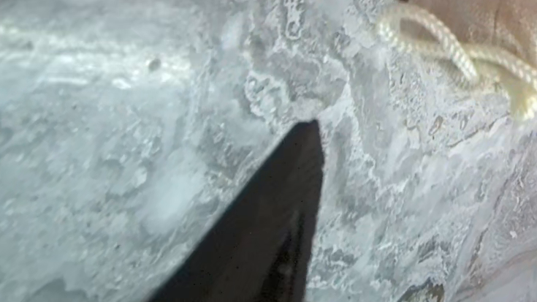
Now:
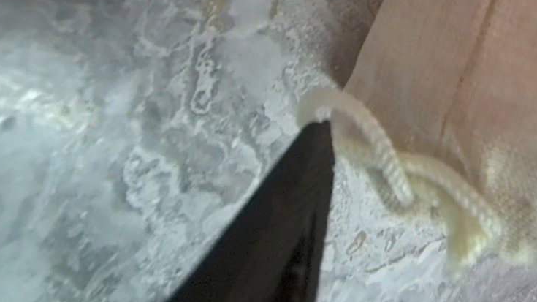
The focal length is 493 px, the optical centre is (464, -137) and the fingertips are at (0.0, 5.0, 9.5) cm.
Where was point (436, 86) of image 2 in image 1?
out of view
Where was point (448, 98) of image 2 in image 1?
out of view
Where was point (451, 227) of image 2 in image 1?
[511, 94]
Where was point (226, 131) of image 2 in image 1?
[317, 50]
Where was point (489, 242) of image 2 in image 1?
out of view
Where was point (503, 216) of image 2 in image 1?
out of view
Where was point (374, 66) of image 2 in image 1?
out of view
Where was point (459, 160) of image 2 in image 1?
[512, 44]
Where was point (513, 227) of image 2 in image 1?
out of view
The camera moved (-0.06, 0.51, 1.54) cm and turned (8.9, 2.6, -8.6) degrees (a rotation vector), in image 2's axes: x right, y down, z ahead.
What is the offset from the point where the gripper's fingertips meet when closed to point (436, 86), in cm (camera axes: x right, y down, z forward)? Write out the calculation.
Match in image 1: out of view, so can't triangulate
Depth ≈ 11.4 cm
Right of the camera ≈ -0.6 cm
Down from the camera ≈ 4.8 cm
Offset = (right, down, depth) − fingertips = (-0.6, 4.8, 11.4) − (0.0, 5.0, 9.5) = (-0.6, -0.2, 1.9) cm
Between the fingers? no
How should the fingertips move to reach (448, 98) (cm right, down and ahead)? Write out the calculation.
Match in image 1: out of view, so can't triangulate
Depth ≈ 11.2 cm
Right of the camera ≈ -0.3 cm
Down from the camera ≈ 5.0 cm
Offset = (right, down, depth) − fingertips = (-0.3, 5.0, 11.2) − (0.0, 5.0, 9.5) = (-0.3, 0.0, 1.7) cm
Between the fingers? no
